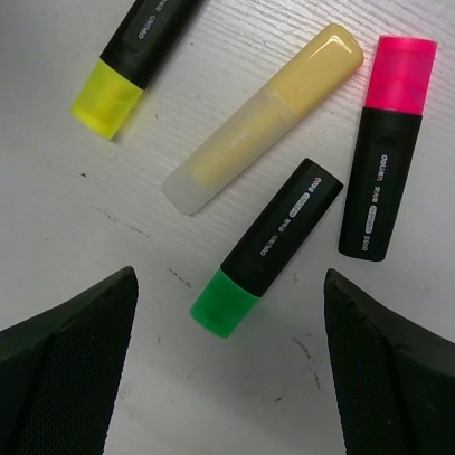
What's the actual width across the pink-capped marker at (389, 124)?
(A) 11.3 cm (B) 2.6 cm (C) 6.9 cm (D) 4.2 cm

(B)

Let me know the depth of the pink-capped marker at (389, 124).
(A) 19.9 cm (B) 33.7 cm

(A)

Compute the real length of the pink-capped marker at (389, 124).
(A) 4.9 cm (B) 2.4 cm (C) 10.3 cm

(C)

